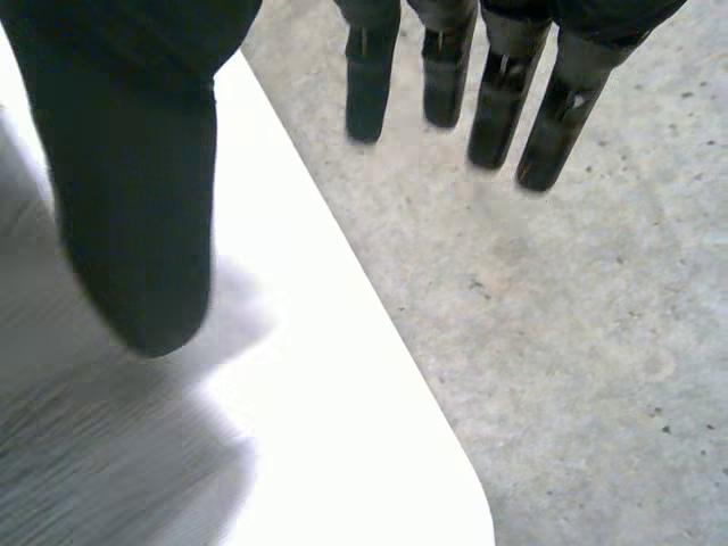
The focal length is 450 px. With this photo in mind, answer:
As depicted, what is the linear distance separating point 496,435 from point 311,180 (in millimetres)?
365

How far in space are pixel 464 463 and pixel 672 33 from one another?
48.9cm

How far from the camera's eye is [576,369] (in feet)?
1.599

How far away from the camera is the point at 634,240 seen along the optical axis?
0.455 meters

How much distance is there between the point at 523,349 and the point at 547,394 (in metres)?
0.057

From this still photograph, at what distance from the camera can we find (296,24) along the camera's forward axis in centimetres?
50.3

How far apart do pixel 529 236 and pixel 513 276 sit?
4.7cm

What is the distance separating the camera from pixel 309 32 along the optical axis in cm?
50.0

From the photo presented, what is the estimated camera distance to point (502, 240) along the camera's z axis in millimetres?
486

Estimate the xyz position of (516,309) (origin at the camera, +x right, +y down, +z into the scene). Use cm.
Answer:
(17.3, 4.5, 49.3)

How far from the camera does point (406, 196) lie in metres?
0.502

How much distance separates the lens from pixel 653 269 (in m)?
0.455

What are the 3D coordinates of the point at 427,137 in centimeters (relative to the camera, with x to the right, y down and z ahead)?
(7.3, -14.4, 48.8)

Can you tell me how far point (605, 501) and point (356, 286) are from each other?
0.372 metres

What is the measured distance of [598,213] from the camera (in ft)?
1.506

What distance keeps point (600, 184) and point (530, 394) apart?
0.781 ft

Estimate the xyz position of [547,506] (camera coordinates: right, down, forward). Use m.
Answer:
(0.218, 0.276, 0.517)

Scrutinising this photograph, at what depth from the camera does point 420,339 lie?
523 millimetres
